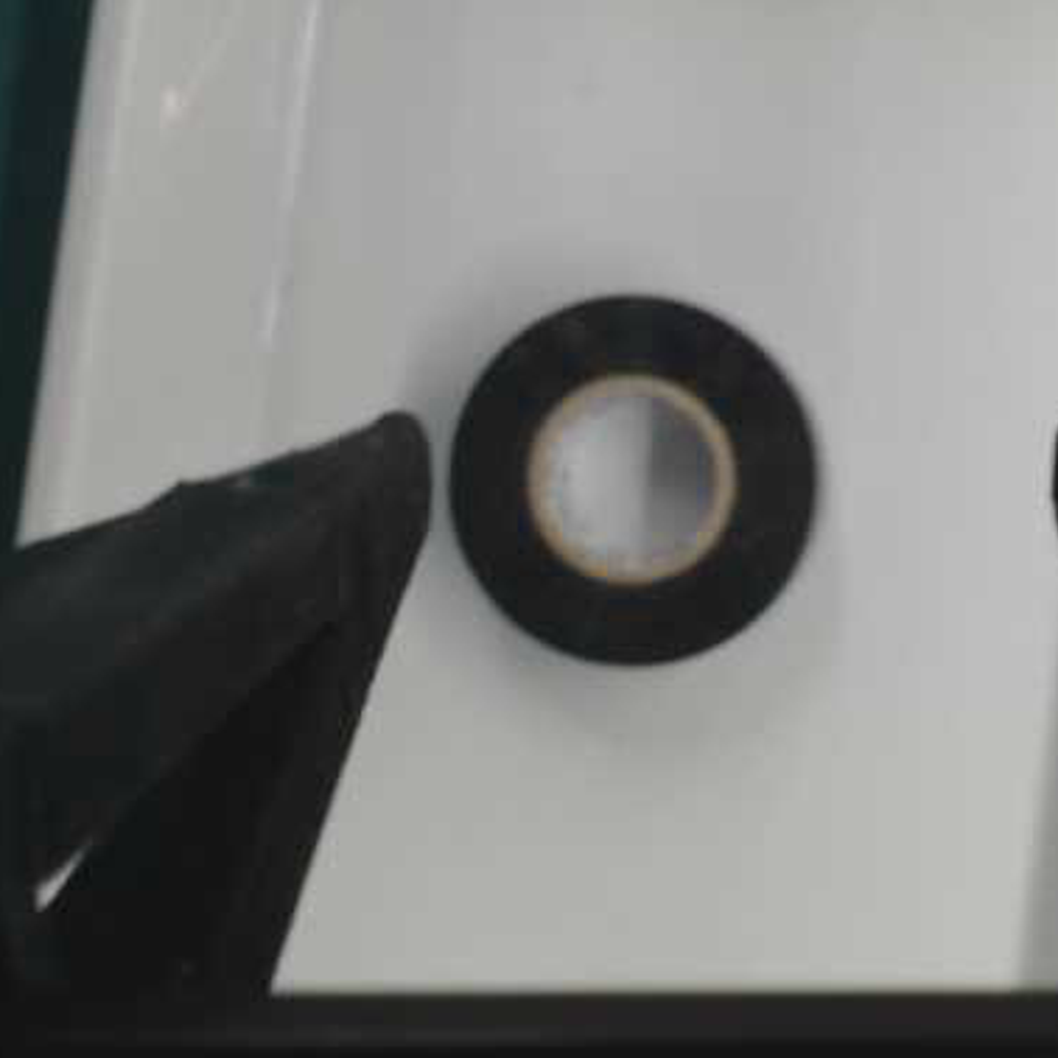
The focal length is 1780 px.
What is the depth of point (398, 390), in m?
0.342
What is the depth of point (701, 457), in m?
0.316
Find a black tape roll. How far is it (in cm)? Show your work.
Pixel: (633, 340)
Edge pixels: (452, 480), (815, 480)
Apparent size = 815 - 452 = 363 px
True size ~ 6.5 cm
Depth = focal length * true size / apparent size = 1780 * 6.5 / 363 = 31.9 cm
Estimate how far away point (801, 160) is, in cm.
33.5
